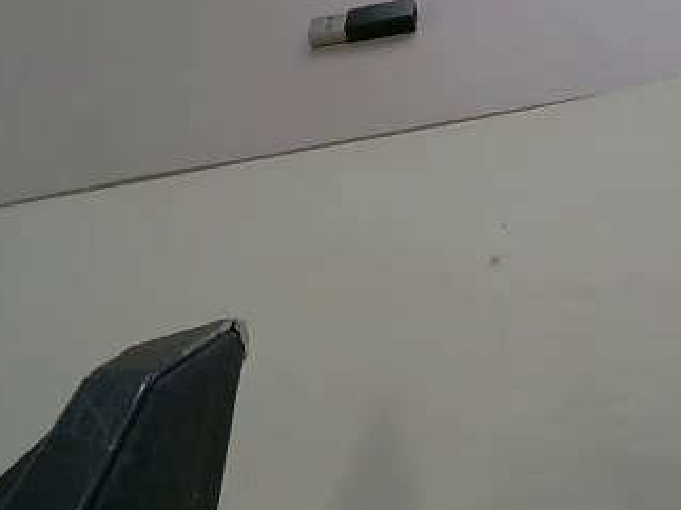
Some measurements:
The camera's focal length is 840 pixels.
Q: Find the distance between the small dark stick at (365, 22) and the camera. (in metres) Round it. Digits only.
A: 0.25
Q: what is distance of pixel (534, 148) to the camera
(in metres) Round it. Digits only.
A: 0.19
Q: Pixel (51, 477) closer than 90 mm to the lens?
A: yep
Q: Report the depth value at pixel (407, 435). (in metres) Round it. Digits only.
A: 0.14
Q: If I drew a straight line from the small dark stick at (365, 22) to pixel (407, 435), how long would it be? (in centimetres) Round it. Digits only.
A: 15
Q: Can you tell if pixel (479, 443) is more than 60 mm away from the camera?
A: yep
